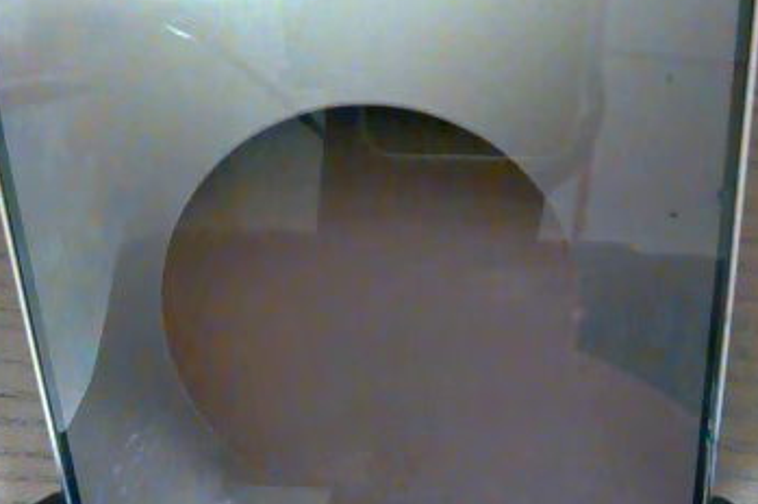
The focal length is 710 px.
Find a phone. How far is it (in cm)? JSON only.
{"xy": [365, 114], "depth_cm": 7.9}
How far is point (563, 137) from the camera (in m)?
0.080
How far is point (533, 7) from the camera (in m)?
0.075
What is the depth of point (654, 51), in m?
0.077
